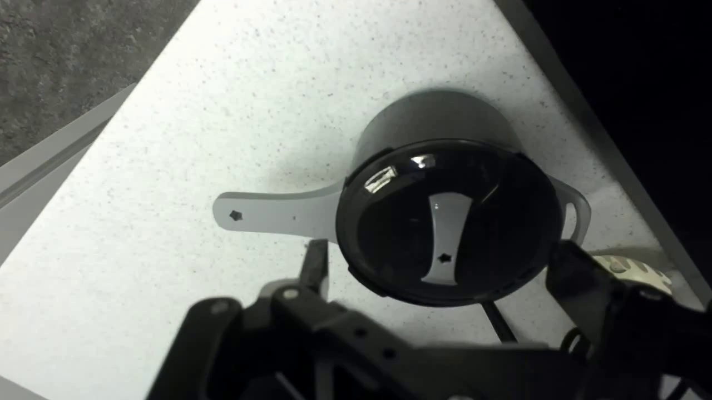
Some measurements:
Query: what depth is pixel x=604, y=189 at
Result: 27.9 centimeters
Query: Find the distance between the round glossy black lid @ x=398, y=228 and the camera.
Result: 20.1 centimeters
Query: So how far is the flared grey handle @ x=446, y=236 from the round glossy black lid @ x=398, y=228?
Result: 2.3 centimeters
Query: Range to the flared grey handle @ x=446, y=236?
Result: 19.8 centimeters
